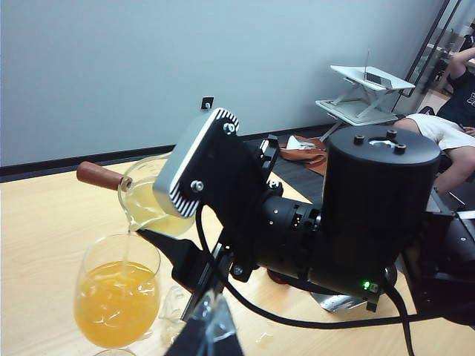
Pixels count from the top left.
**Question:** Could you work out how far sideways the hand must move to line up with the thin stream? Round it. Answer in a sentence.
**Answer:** The lateral move that lines the hand up with the thin stream is 0.10 metres to the left.

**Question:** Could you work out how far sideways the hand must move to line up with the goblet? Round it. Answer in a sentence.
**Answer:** The lateral move that lines the hand up with the goblet is 0.10 metres to the left.

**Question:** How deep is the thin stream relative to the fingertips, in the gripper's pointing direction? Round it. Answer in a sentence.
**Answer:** Along the gripper's pointing direction, the thin stream lies ahead of the fingertips by 0.18 metres.

